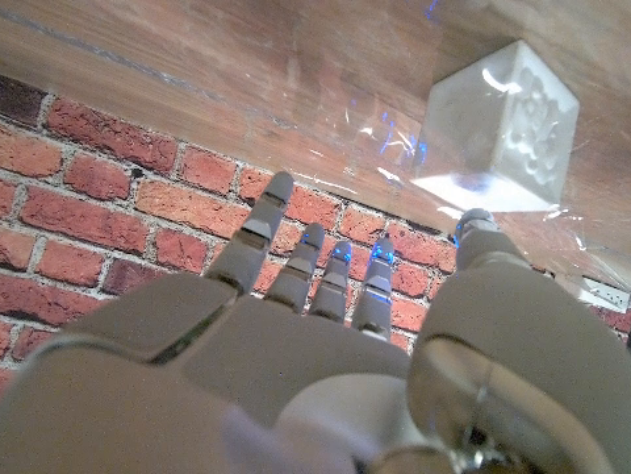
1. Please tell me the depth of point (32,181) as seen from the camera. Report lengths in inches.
20.7 in
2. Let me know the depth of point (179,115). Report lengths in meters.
0.393 m
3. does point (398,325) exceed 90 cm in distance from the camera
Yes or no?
No
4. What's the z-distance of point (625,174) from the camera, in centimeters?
17.3 cm
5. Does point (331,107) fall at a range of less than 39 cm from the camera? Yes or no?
Yes
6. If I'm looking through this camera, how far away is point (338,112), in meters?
0.234 m
